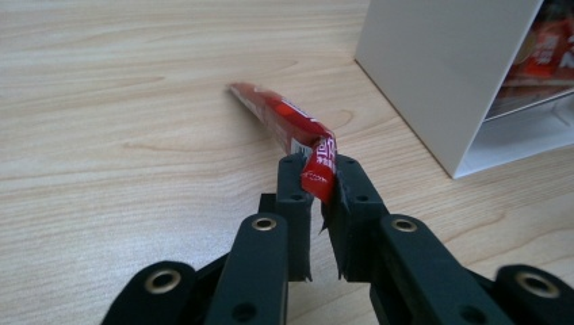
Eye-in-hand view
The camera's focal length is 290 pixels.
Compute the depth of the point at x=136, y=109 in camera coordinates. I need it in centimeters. 18.0 centimeters.
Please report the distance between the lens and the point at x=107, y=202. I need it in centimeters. 14.0 centimeters.
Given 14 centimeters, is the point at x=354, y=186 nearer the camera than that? Yep.
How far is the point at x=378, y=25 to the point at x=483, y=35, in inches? 3.2 inches.
